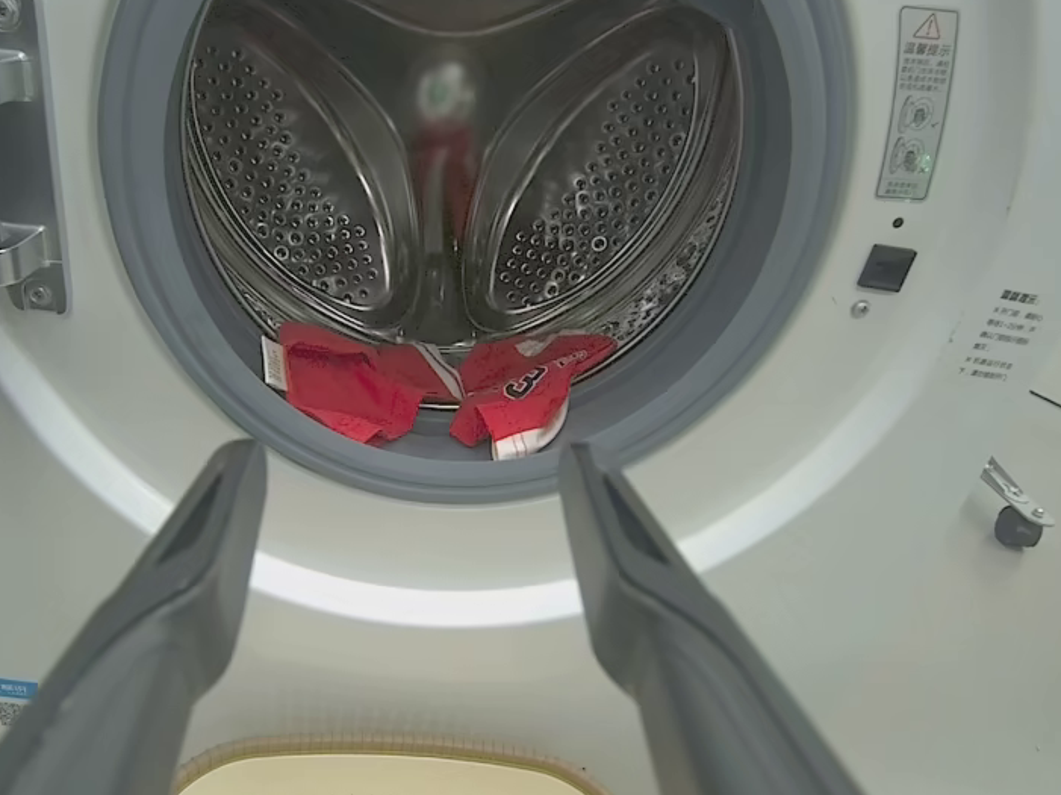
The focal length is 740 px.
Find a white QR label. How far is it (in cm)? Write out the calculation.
Pixel: (927, 24)
Edge pixels: (906, 198), (930, 9)
Span in the image = sqrt((930 - 906)**2 + (198 - 9)**2) = 191 px
Physical span ~ 7.9 cm
Depth = focal length * physical span / span in the image = 740 * 7.9 / 191 = 30.6 cm
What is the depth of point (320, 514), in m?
0.422
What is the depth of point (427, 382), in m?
0.420
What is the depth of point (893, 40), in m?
0.304
